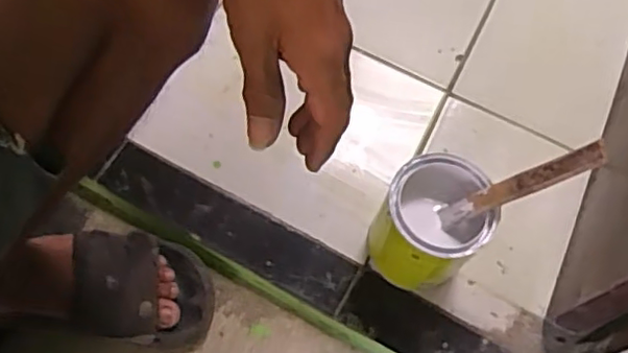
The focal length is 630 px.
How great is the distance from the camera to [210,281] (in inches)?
26.87

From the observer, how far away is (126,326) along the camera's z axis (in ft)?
2.043

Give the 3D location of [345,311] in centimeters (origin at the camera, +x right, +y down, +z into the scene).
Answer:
(3.3, 14.1, 66.3)

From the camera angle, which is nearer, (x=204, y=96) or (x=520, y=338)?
(x=520, y=338)

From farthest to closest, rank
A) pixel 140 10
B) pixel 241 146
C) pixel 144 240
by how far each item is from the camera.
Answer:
1. pixel 241 146
2. pixel 144 240
3. pixel 140 10

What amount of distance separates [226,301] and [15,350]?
8.60 inches

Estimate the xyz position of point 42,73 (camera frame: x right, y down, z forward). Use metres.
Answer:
(-0.165, -0.062, 0.384)

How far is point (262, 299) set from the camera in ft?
2.254

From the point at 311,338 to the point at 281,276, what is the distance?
0.074 metres

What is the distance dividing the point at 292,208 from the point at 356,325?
0.146 metres

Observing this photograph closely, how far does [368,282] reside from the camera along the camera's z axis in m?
0.680

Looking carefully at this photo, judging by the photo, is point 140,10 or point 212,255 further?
point 212,255

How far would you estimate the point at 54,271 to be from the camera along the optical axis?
0.617m

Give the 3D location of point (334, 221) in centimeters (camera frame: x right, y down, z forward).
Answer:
(2.3, 5.1, 70.6)

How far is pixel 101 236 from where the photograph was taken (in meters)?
0.649

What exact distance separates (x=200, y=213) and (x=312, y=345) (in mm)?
187

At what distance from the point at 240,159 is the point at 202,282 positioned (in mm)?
148

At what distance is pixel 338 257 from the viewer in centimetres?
68.7

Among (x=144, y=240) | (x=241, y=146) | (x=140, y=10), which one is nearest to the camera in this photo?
(x=140, y=10)

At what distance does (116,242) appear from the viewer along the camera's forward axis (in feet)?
2.129

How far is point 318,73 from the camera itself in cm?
32.9

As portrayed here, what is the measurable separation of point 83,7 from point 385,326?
44.2cm

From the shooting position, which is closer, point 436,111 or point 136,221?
point 136,221
